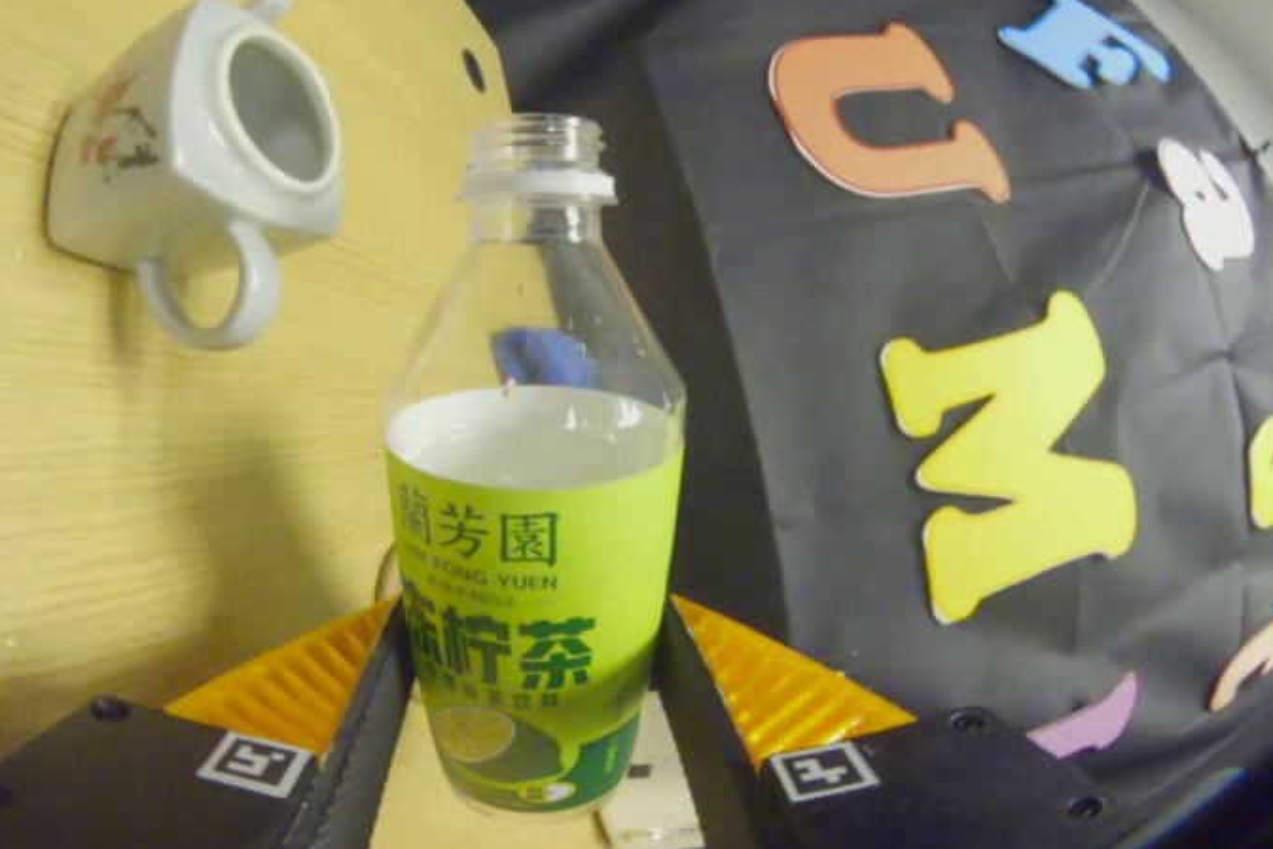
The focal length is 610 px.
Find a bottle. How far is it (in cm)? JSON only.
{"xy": [537, 400], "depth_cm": 9.9}
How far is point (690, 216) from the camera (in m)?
0.673
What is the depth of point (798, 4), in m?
0.726
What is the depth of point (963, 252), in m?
0.602
